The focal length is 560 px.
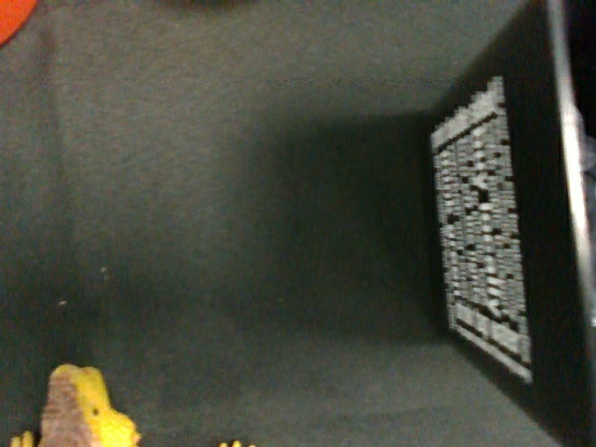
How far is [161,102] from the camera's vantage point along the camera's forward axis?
0.758 ft

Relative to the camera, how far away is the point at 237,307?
23.0 centimetres

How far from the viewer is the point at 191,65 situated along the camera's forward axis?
0.231 metres

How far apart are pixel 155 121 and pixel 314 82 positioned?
0.067 m

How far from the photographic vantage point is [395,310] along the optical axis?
229 millimetres

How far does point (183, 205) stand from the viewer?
0.757 feet

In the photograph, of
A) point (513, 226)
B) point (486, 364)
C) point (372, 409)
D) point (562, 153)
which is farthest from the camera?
point (372, 409)

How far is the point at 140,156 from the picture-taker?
0.758ft

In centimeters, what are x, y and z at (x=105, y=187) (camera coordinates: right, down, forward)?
(-7.9, -1.5, 23.1)

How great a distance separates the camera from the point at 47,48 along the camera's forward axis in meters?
0.231

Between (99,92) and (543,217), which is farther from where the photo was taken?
(99,92)

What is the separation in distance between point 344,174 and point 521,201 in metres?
0.111

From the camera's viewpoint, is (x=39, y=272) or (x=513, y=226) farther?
(x=39, y=272)

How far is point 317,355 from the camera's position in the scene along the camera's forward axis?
0.230 m

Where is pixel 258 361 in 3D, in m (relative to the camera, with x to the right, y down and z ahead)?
(-0.016, 0.056, 0.230)

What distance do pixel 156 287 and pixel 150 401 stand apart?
4.6 cm

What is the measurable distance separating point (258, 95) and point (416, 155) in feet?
0.225

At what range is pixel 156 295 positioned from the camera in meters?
0.231

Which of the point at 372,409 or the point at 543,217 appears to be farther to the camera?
the point at 372,409

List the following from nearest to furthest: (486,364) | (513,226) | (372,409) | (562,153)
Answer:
(562,153) → (513,226) → (486,364) → (372,409)

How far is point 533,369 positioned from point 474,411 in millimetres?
111

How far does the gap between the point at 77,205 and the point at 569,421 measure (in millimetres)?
192

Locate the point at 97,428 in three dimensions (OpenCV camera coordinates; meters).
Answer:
(-0.065, 0.066, 0.185)
